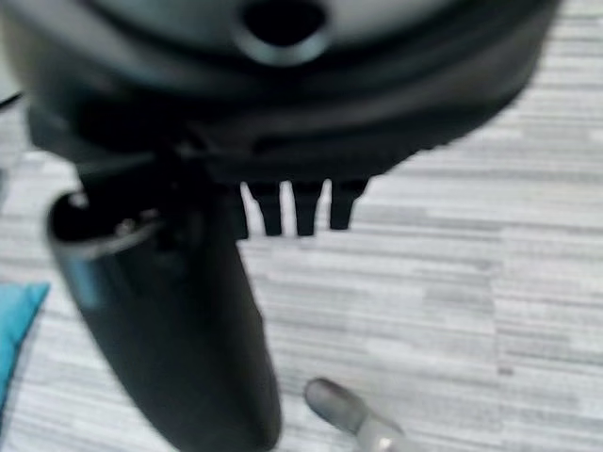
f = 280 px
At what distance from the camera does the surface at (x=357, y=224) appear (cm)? 66.4cm
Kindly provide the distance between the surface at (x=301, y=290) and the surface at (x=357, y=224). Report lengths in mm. 200mm
